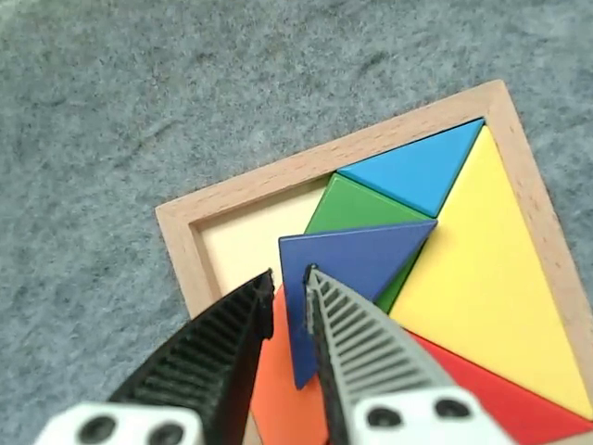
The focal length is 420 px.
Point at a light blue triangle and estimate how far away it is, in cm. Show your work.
Position in the image: (416, 172)
Edge pixels: (409, 144), (435, 215)
Span in the image = sqrt((435 - 409)^2 + (215 - 144)^2) = 76 px
Actual span ≈ 2.4 cm
Distance = focal length * actual span / span in the image = 420 * 2.4 / 76 = 13.3 cm
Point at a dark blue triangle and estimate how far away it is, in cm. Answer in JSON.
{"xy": [351, 264], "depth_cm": 12.7}
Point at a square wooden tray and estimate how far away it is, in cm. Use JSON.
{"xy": [371, 146], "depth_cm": 13.4}
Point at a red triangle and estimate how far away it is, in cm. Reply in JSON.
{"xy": [519, 398], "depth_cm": 12.7}
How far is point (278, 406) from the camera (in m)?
0.137
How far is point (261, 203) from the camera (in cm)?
14.6
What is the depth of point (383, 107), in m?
0.143
